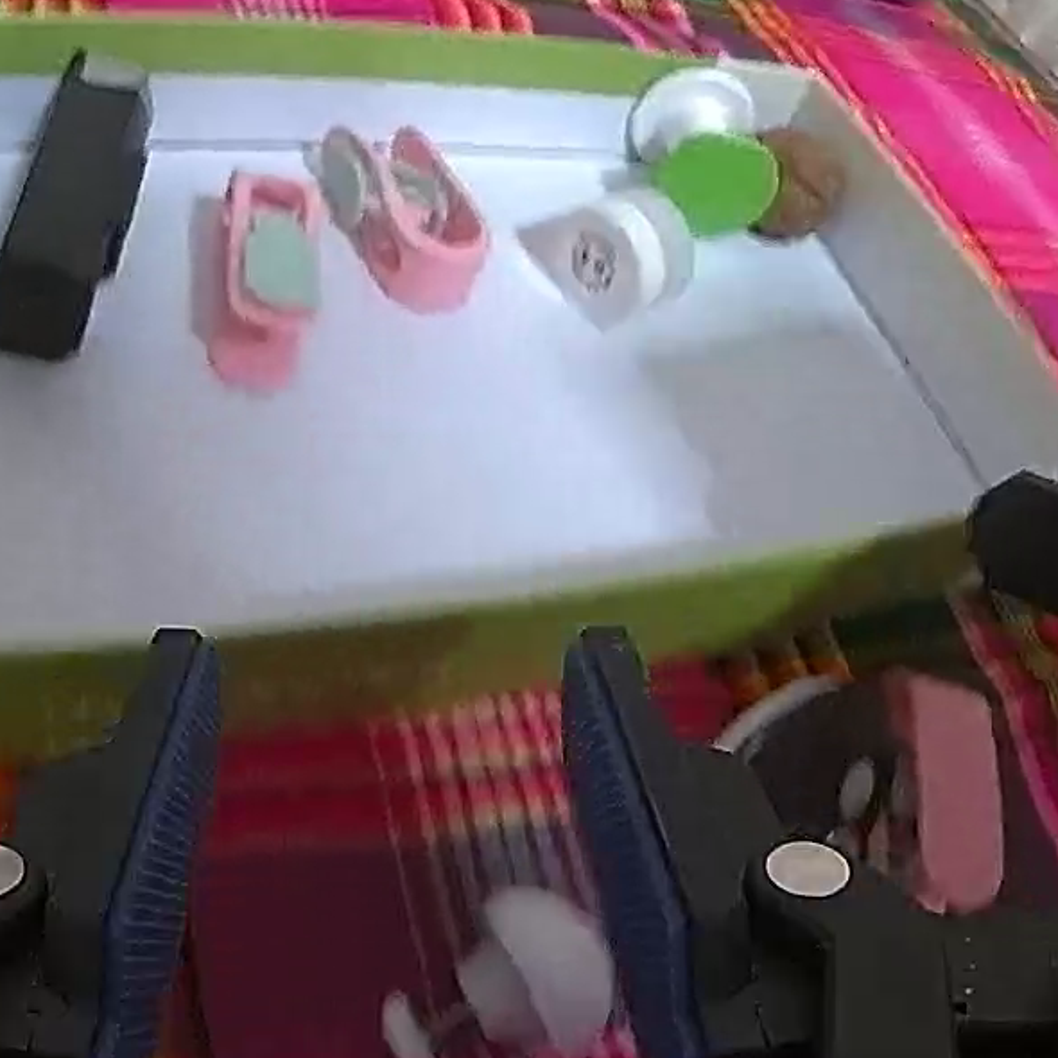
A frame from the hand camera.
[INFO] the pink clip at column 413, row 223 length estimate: 1.8 inches
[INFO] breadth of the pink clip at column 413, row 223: 1.1 inches
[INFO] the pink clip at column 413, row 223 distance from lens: 8.9 inches
